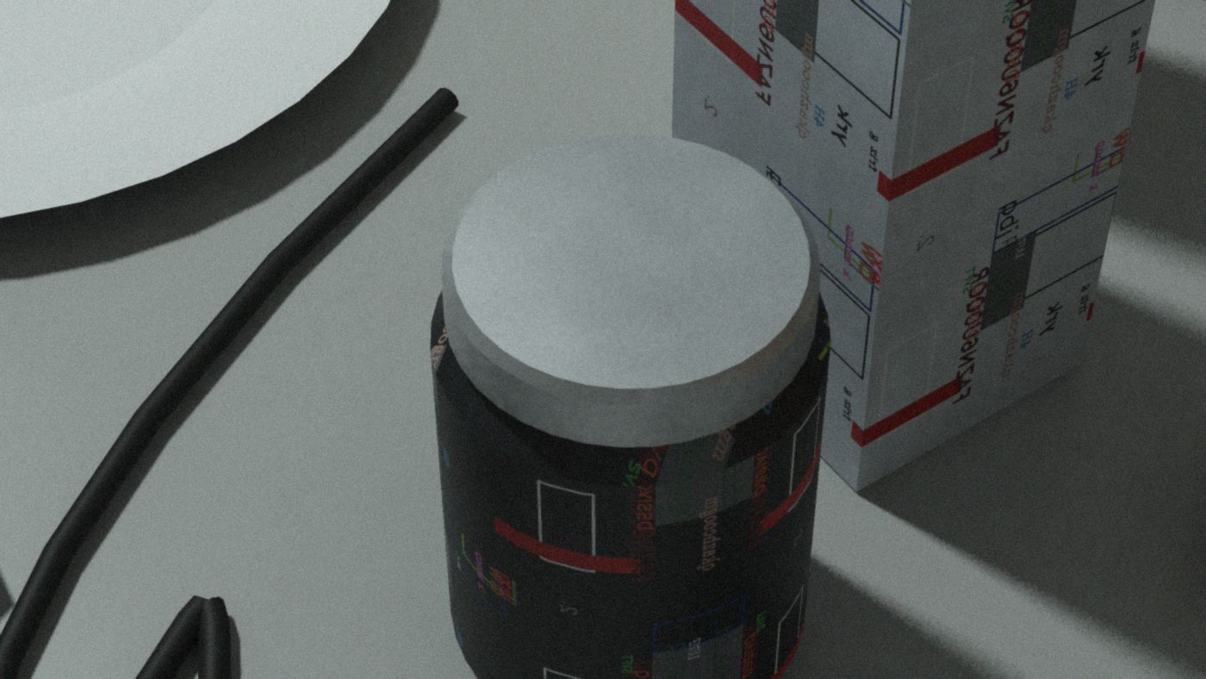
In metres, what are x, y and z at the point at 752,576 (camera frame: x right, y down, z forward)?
(0.028, 0.044, 0.473)

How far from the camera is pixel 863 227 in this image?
1.637ft

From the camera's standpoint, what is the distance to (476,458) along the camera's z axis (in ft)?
1.495

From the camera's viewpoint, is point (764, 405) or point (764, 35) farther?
point (764, 35)

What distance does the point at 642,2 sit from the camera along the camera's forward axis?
2.184 feet

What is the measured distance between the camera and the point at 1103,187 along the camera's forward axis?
533 millimetres

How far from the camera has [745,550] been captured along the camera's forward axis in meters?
0.465

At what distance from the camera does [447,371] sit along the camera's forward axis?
457 millimetres

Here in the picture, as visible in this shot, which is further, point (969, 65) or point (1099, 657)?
point (1099, 657)

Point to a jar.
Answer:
(629, 414)

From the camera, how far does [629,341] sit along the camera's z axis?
43.7 cm

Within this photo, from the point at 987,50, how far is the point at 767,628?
0.119m

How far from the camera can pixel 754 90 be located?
1.681ft

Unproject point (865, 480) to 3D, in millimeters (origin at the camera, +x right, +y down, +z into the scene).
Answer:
(57, 31, 550)

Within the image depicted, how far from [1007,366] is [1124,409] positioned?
3.2cm

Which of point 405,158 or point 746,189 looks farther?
point 405,158

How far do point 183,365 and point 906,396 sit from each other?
0.162 meters

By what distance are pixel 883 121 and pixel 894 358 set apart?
0.067 m
